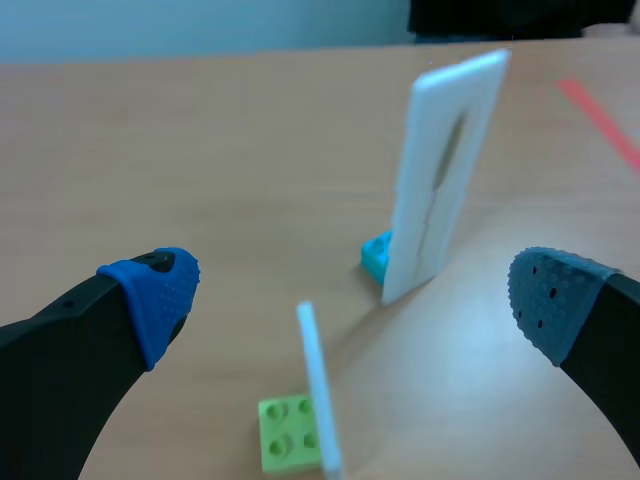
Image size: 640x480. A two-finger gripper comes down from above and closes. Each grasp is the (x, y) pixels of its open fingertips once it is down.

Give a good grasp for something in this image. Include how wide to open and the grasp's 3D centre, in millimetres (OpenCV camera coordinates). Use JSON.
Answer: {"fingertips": [[365, 180], [515, 106]], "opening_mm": 85, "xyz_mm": [51, -44, 160]}

